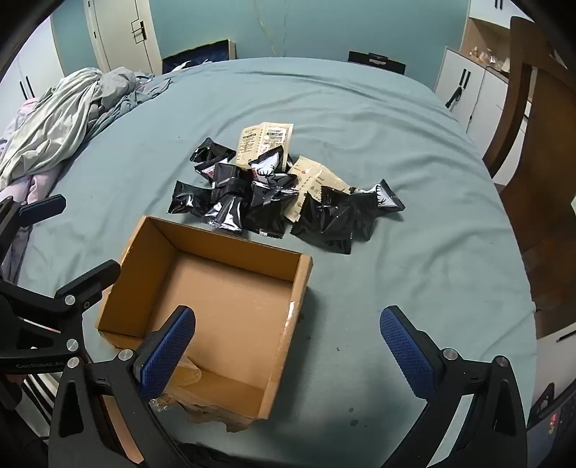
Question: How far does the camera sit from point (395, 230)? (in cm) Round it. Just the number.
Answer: 26

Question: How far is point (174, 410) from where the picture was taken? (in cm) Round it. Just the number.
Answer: 17

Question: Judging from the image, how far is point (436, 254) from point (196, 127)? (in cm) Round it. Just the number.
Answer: 49

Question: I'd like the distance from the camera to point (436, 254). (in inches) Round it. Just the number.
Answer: 10

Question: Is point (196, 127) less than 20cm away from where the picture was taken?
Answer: no

